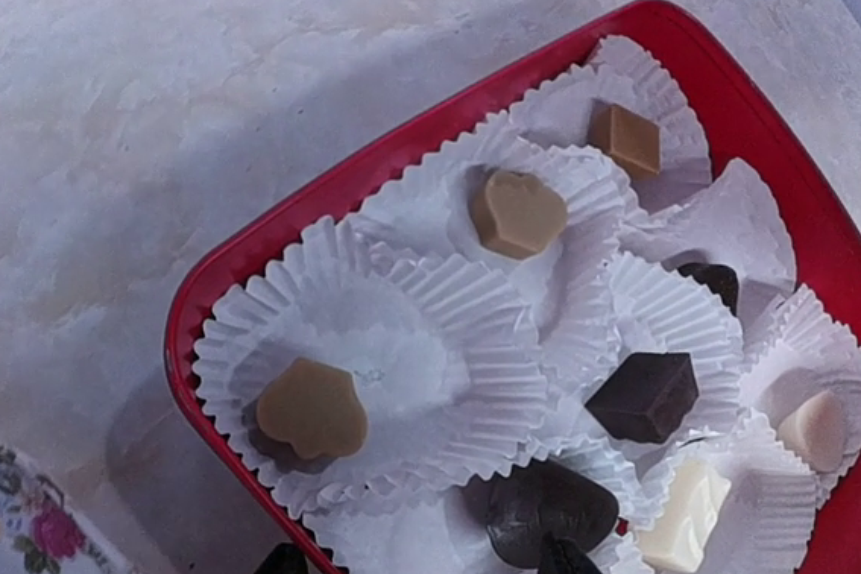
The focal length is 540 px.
Which is farther from the gripper's fingertips, the cream chocolate at 517,211 or the red box at 743,125? Answer in JSON.
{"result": "red box"}
right or left: where does the red box at 743,125 have to go to get to the dark heart-shaped chocolate at 544,497? Answer in JSON.
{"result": "left"}
For reaching the dark heart-shaped chocolate at 544,497, does the cream chocolate at 517,211 go up or down in the picture? Answer in JSON.
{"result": "down"}
